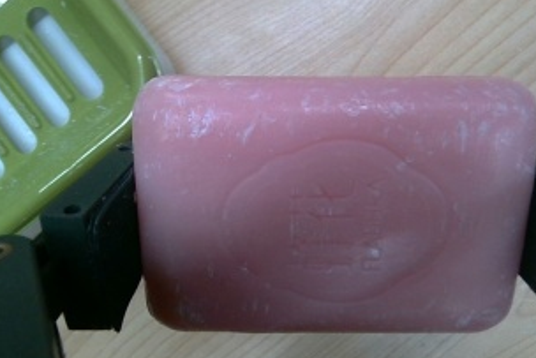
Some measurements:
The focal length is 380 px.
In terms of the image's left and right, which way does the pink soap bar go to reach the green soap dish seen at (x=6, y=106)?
left
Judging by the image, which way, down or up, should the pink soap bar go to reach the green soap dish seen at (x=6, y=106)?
up
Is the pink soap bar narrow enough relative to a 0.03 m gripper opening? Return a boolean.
False
